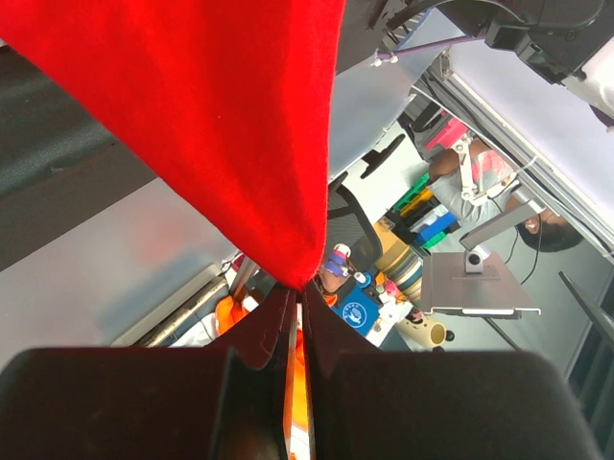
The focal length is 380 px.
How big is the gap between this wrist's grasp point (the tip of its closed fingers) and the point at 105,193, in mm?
138

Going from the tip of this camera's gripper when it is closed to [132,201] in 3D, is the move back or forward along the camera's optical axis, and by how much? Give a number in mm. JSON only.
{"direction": "forward", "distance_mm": 101}

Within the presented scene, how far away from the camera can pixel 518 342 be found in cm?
312.3

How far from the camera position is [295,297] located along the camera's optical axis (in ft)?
0.373

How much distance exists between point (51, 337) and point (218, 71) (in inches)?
12.33

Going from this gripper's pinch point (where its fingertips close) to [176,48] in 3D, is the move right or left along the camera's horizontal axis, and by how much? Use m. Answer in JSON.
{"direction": "left", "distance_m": 0.039}

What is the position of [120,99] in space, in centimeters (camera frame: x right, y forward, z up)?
(-5.8, 12.1, 4.3)

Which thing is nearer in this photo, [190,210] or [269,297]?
[269,297]

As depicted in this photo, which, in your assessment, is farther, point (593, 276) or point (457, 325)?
point (593, 276)

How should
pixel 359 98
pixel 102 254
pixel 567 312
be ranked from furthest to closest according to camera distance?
pixel 567 312
pixel 359 98
pixel 102 254

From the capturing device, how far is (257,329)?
0.086m

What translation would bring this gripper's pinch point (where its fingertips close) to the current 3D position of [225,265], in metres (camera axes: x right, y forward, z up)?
(-0.122, 0.481, -0.036)

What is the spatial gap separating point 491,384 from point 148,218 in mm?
291

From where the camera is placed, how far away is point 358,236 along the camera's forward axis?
169.3cm

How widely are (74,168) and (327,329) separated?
0.524 ft

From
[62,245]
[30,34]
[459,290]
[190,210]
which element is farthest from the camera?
[459,290]

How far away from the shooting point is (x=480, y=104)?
66.0cm

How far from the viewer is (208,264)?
0.575 meters

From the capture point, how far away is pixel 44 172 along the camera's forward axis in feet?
0.555

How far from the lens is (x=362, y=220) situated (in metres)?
1.666

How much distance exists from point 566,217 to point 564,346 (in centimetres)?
320.2

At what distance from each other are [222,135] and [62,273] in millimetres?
195

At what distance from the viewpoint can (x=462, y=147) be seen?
4.793 feet

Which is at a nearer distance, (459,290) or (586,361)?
(459,290)

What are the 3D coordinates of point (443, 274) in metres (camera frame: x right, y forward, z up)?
(0.337, 0.876, -0.096)

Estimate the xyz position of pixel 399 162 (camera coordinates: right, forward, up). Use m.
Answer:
(0.766, 2.881, 0.546)

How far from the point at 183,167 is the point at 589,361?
13.270 ft
